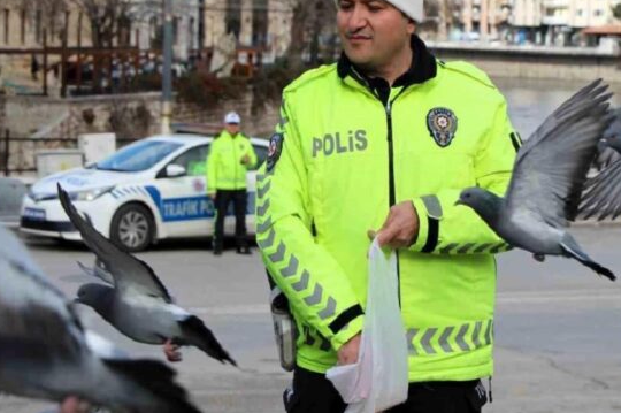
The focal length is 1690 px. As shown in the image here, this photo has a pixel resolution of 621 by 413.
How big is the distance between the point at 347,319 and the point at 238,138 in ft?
51.5

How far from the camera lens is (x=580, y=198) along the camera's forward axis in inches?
184

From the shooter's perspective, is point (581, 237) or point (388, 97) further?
point (581, 237)

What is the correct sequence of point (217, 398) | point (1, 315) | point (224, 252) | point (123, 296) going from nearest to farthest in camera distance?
1. point (1, 315)
2. point (123, 296)
3. point (217, 398)
4. point (224, 252)

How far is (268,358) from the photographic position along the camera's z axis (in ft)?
38.8

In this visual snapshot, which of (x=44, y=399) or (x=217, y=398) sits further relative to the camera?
(x=217, y=398)

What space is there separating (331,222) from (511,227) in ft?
1.66

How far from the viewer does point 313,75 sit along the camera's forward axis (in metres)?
4.80

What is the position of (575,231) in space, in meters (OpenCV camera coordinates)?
(3.68, 0.35, 23.36)

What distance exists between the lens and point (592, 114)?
4.53 m

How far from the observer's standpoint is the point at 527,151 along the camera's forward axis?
14.8 feet

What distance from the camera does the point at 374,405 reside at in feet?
14.4

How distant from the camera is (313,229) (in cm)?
474

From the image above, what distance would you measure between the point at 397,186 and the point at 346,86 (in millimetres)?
322

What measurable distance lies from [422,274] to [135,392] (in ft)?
4.02

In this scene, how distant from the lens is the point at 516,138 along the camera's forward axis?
4.81 m

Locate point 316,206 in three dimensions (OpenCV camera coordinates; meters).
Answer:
(0.02, 0.00, 4.71)

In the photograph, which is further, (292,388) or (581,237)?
(581,237)

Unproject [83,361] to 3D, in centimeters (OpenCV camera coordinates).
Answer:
(-47, 32, 352)

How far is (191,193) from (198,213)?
0.26 meters

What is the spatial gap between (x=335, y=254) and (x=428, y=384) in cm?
44

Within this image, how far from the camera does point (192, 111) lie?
5412cm

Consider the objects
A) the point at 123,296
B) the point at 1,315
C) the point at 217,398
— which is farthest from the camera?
the point at 217,398
